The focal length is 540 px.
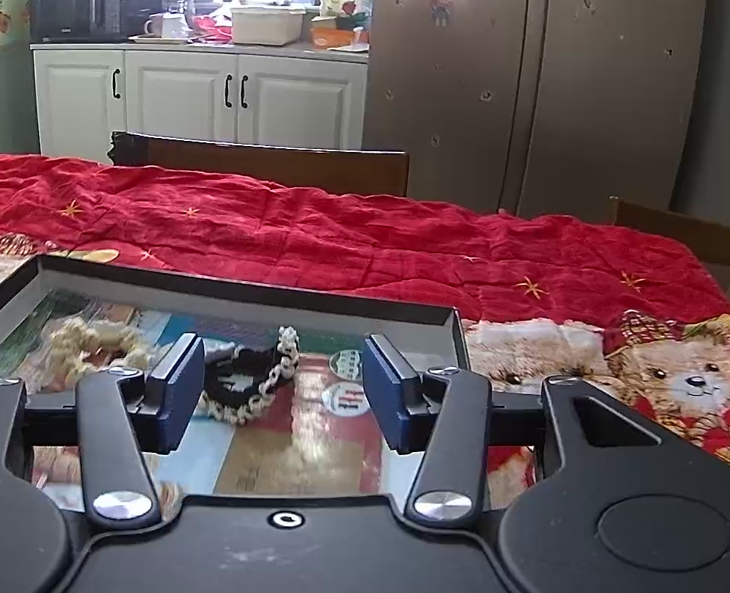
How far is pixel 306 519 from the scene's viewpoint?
5.9 centimetres

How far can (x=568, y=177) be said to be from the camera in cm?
137.9

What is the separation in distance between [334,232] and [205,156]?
1.133 ft

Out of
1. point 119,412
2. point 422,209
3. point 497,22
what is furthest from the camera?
point 497,22

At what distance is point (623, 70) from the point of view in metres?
1.224

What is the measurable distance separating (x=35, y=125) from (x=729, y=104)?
100.87 inches

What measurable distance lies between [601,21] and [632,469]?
142.8 centimetres

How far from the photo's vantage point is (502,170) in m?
1.397

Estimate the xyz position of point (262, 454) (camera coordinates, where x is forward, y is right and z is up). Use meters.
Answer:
(0.289, -0.054, -0.088)

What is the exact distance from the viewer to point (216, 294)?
1.237ft

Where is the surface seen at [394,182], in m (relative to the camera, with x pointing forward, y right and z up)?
(0.741, 0.042, 0.155)

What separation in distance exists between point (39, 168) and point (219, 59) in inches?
49.64

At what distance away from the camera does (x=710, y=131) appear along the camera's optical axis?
48.58 inches

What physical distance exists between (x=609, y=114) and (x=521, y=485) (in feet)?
4.175

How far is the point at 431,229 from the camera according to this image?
1.839ft

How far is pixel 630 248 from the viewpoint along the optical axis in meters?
0.566

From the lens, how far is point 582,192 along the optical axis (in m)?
1.392

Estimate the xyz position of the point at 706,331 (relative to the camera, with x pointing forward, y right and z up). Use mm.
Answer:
(427, 311, -43)

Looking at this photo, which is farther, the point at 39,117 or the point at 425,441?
the point at 39,117

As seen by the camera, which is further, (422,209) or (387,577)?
(422,209)

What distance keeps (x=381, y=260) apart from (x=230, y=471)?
27.4 cm

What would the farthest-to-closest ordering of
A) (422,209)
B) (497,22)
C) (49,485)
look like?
(497,22)
(422,209)
(49,485)

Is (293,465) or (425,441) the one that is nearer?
(425,441)
